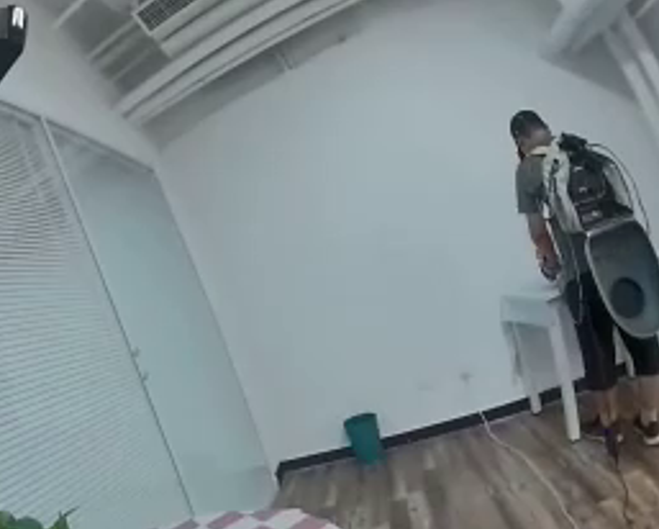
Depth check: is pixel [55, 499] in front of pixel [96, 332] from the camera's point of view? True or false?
true
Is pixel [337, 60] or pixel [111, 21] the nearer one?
pixel [111, 21]
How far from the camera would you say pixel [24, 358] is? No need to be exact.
0.8 meters
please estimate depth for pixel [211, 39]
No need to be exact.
2.3 meters
